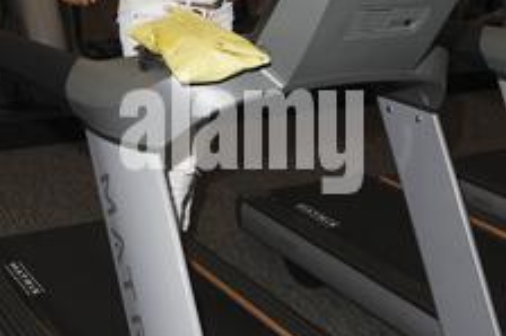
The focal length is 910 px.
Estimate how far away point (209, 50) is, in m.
1.284
